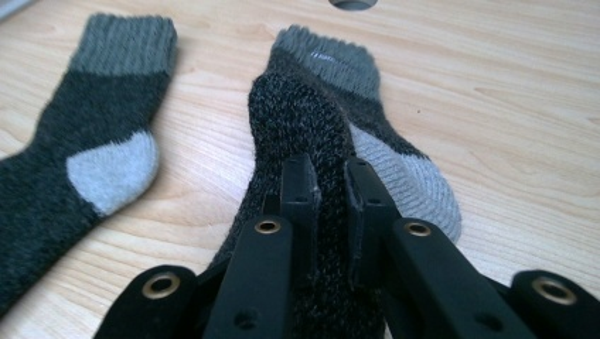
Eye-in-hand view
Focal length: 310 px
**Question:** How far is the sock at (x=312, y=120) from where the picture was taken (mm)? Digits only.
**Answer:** 120

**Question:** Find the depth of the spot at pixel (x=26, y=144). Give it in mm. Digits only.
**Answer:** 224

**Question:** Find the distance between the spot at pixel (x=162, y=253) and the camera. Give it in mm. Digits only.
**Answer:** 177

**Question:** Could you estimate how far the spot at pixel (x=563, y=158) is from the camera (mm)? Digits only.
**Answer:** 201

